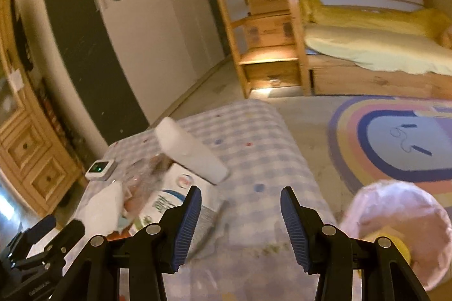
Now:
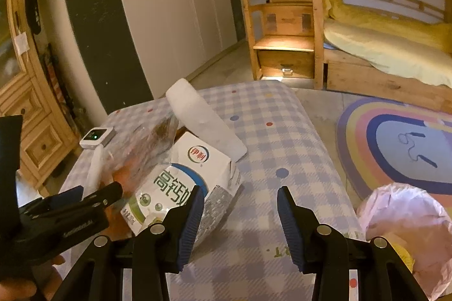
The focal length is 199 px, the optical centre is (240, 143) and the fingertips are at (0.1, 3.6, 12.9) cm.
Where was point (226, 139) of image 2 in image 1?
[208, 165]
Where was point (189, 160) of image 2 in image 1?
[178, 187]
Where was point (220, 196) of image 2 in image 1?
[205, 213]
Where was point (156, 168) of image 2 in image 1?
[153, 195]
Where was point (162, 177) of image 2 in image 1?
[158, 201]
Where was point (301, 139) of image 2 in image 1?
[278, 154]
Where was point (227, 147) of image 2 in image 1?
[209, 171]
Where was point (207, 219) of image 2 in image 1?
[196, 232]
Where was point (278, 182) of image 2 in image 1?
[257, 195]
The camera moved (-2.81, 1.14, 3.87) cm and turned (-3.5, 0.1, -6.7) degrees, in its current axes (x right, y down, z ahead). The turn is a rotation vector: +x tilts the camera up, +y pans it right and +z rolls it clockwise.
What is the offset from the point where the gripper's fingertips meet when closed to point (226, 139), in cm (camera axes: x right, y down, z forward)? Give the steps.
Match in image 1: (208, 165)
Lens distortion: small
With the camera's turn undone = (208, 165) rotated by (3.5, -0.1, 6.7) degrees = (206, 149)
Disparity in x = 206 - 226 = -20 px
Pixels from centre = 206 - 240 = -34 px
Depth = (focal length * move right - pixels from centre * move ahead) / disparity = (199 * (-2.81) - (-34) * 3.87) / (-20) = (-559.19 - (-131.58)) / (-20) = -427.61 / (-20) = 21.4 cm
Right of the camera = (x - centre x) * depth / focal length = (226 - 240) * 21.4 / 199 = -1.5 cm
Down from the camera = (y - centre y) * depth / focal length = (139 - 143) * 21.4 / 199 = -0.4 cm
Offset = (right, down, depth) - fingertips = (-1.5, -0.4, 21.4) - (0.1, 3.6, 12.9) = (-1.6, -4.0, 8.5) cm
Would the fingertips close on that exact spot? no
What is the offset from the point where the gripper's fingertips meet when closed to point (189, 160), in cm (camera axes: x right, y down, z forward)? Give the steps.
Match in image 1: (178, 187)
Lens distortion: too large to triangulate
Estimated depth ≈ 17.0 cm
Right of the camera ≈ -4.5 cm
Down from the camera ≈ 1.5 cm
Offset = (right, down, depth) - fingertips = (-4.5, 1.5, 17.0) - (0.1, 3.6, 12.9) = (-4.6, -2.1, 4.1) cm
Would the fingertips close on that exact spot? no
